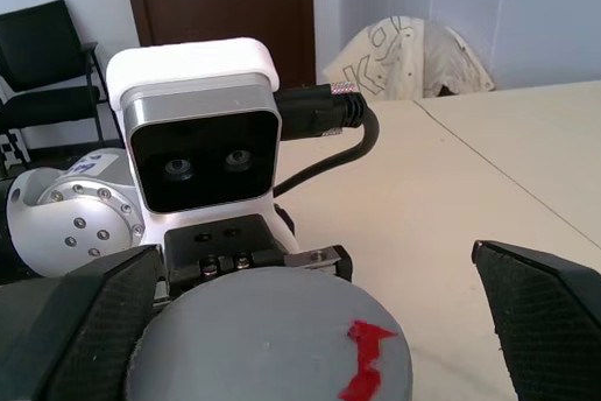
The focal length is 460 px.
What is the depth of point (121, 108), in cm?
12.2
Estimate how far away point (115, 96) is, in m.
0.122
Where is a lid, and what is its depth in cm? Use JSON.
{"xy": [270, 382], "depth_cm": 7.1}
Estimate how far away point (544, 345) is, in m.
0.076
